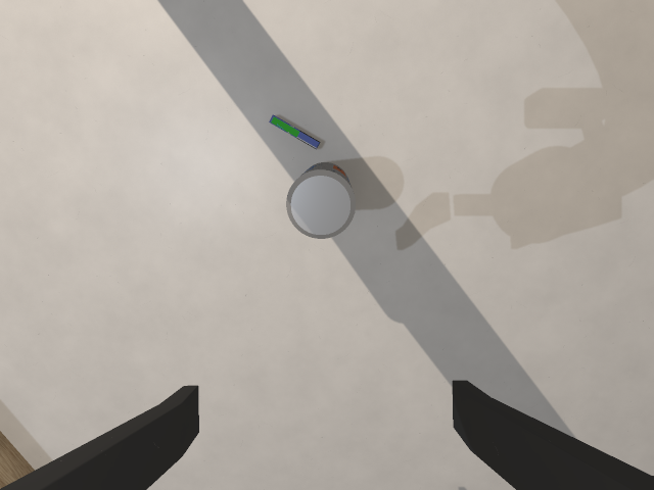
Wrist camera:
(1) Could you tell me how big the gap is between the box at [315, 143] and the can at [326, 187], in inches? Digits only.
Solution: 0.6
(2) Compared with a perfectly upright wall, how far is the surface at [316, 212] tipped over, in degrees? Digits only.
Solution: 90
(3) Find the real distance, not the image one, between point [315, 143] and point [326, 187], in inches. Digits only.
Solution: 4.9
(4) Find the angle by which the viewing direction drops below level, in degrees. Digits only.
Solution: 75
